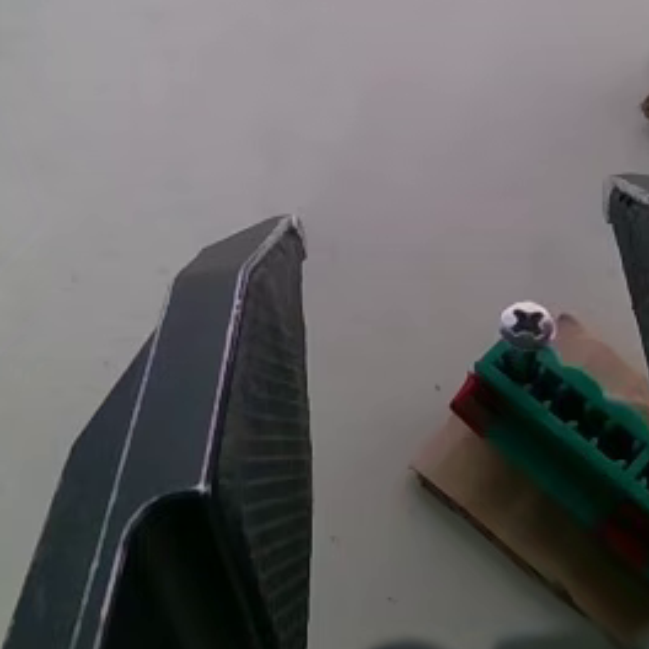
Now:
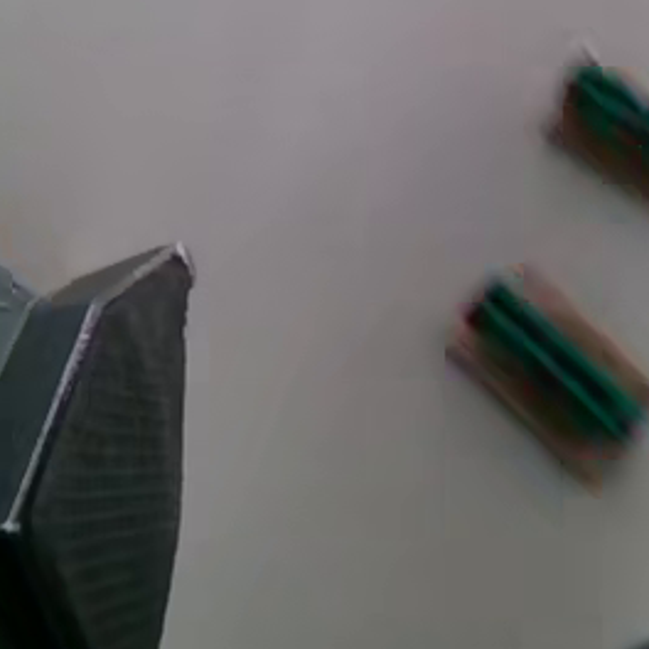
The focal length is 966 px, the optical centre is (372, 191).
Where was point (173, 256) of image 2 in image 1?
on the gripper
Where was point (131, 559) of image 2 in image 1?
on the gripper
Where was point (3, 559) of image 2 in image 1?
on the gripper
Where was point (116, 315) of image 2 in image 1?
on the gripper
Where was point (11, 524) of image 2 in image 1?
on the gripper
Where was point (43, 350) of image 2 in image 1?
on the gripper
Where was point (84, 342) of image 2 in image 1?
on the gripper
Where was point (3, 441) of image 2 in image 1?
on the gripper
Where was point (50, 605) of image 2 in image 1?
on the gripper
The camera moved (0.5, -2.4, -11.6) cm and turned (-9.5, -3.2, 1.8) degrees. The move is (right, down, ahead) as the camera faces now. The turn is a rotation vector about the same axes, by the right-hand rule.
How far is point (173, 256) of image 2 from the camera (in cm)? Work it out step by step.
Match in image 1: it moves with the camera, so can't triangulate
Estimated depth ~ 10.4 cm
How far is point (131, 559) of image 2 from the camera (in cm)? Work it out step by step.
Match in image 1: it moves with the camera, so can't triangulate
Estimated depth ~ 7.5 cm
